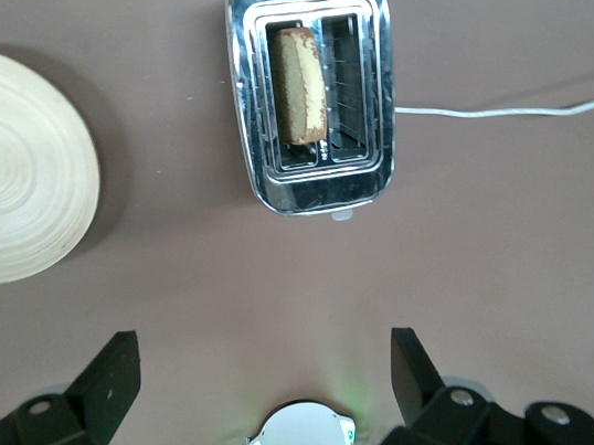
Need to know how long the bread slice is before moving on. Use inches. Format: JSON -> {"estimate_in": 4.1}
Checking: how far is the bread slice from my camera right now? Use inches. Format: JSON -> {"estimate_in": 14.7}
